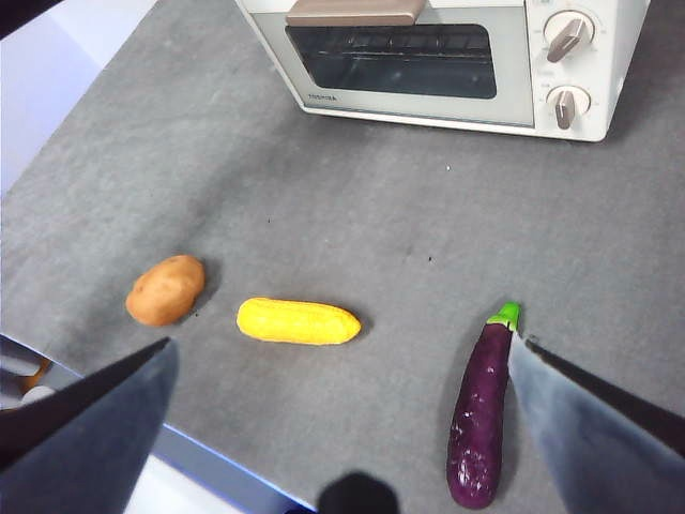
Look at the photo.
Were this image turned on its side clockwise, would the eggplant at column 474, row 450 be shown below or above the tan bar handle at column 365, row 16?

below

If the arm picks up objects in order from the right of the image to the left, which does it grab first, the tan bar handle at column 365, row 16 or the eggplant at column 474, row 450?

the eggplant

